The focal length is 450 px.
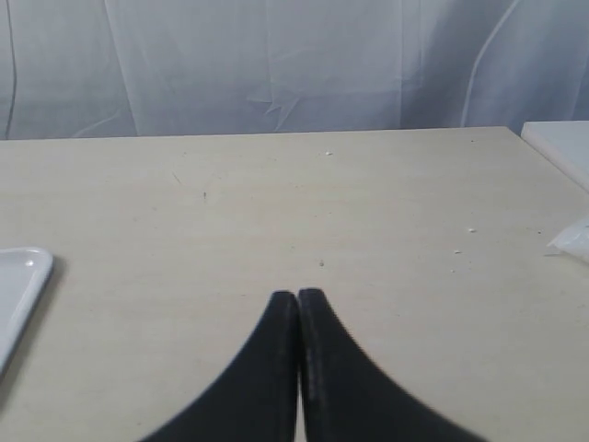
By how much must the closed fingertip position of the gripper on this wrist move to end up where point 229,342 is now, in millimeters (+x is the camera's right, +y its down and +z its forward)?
(-49, 71, 219)

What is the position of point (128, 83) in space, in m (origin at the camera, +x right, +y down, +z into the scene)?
(-0.256, -0.185, 0.710)

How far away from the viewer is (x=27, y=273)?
1.325 ft

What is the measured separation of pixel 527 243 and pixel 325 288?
0.676 feet

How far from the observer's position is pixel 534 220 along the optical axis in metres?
0.47

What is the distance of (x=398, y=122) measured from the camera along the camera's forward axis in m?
0.77

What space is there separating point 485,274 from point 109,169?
17.61 inches

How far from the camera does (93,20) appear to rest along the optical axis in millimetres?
662

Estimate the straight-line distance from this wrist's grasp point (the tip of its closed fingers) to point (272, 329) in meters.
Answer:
0.03

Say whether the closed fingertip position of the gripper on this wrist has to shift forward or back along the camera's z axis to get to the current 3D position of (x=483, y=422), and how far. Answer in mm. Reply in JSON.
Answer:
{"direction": "forward", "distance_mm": 165}

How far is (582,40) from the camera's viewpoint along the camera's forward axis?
2.334 feet

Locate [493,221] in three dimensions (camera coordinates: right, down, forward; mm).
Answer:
(206, 20, 469)

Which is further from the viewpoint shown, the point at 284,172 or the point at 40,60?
the point at 40,60

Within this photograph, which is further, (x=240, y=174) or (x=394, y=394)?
(x=240, y=174)

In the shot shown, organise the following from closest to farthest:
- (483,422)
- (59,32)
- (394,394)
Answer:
(394,394) < (483,422) < (59,32)

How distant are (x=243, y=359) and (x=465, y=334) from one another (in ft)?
1.00

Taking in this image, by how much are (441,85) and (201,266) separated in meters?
0.52

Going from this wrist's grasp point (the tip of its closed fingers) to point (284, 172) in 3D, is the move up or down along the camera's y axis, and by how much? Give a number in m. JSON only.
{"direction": "up", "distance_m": 0.070}

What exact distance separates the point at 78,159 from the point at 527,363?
21.73 inches

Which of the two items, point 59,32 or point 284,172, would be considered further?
point 59,32

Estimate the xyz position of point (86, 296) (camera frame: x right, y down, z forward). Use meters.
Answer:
(-0.172, 0.079, 0.382)

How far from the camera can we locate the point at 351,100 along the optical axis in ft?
2.43

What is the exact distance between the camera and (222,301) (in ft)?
1.23

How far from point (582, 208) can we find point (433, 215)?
0.16 meters

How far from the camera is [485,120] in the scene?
2.537 ft

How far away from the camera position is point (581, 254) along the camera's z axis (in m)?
0.41

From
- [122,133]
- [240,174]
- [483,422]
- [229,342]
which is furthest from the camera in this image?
[122,133]
